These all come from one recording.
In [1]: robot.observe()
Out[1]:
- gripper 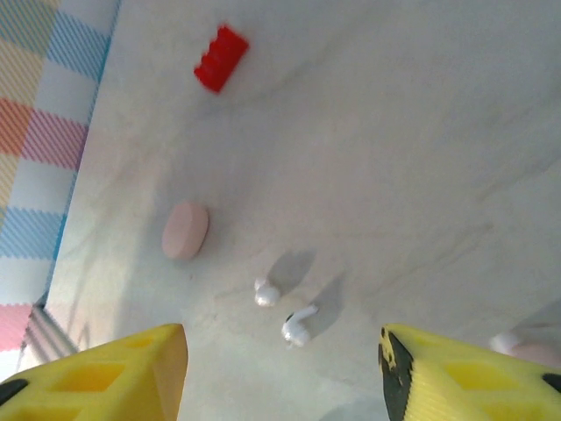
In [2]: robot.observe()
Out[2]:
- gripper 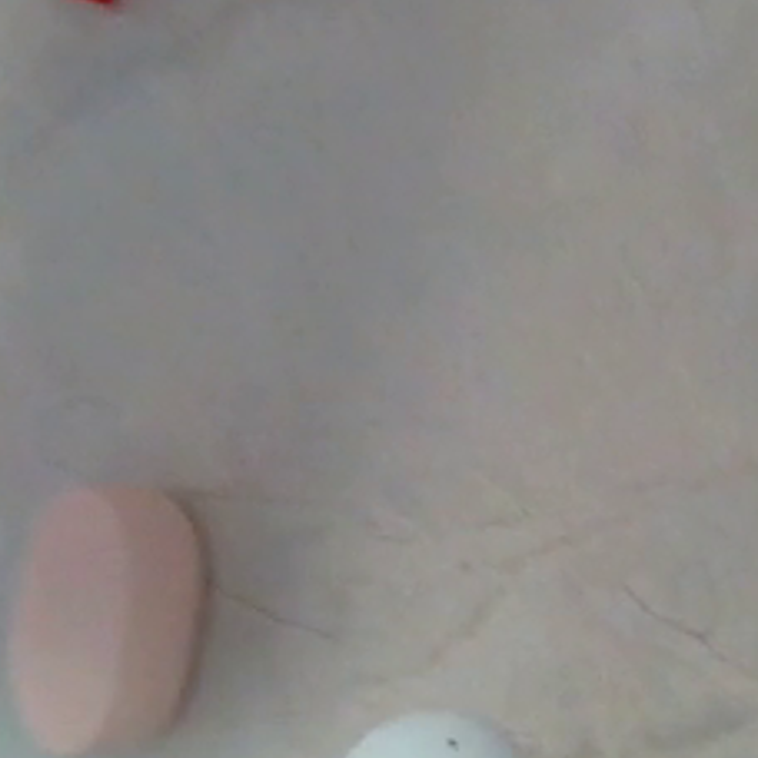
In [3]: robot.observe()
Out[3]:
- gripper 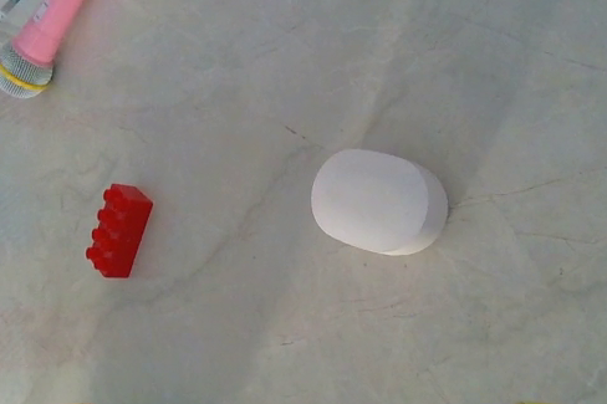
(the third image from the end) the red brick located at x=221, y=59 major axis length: 6 centimeters
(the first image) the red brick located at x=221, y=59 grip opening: 3 centimeters
